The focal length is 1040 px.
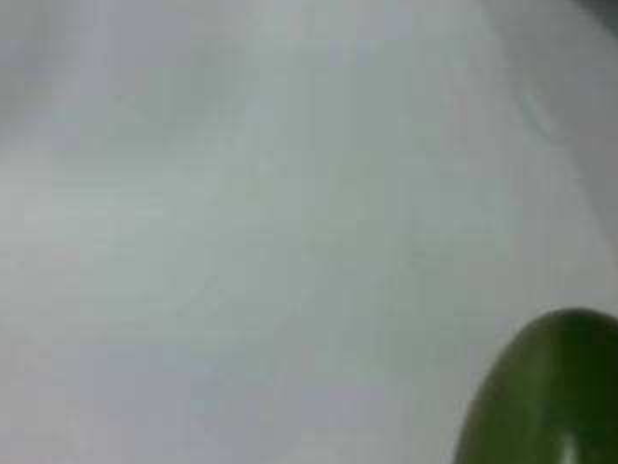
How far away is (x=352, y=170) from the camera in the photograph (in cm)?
21.6

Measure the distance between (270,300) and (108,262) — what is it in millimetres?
33

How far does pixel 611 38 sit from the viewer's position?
9.07 inches

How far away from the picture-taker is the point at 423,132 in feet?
0.721

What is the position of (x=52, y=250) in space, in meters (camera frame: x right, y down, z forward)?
(-0.051, 0.004, 0.206)

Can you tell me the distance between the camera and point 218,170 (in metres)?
0.214

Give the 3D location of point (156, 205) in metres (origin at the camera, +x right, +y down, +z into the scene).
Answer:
(-0.031, -0.005, 0.211)

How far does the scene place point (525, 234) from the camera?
0.692 ft

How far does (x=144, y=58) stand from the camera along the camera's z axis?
0.737ft

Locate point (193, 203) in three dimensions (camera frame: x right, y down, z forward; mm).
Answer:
(-23, -6, 211)

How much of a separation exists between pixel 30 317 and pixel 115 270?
0.018 meters

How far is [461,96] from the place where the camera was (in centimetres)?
22.4

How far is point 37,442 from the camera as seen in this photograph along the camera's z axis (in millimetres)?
191

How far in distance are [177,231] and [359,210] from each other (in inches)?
1.45

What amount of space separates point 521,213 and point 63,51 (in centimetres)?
10.2

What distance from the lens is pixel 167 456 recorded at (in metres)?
0.190

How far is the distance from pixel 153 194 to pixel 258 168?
0.073 ft

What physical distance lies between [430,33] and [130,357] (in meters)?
0.095
